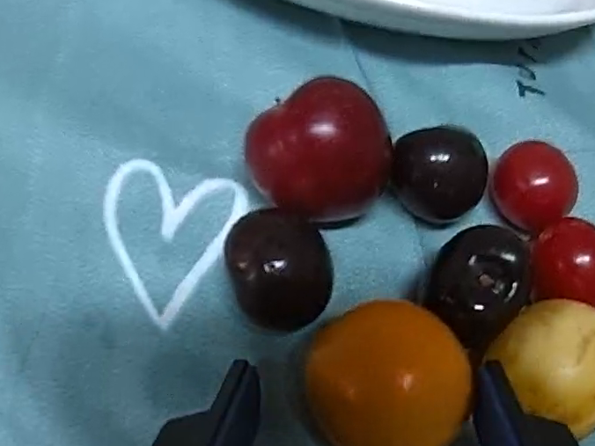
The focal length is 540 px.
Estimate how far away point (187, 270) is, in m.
0.142
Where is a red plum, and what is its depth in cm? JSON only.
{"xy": [318, 147], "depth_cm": 13.3}
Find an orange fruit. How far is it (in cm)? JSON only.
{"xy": [388, 380], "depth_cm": 10.9}
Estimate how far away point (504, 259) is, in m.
0.133
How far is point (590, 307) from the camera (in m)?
0.129
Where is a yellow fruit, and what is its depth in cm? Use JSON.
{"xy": [558, 362], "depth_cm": 11.7}
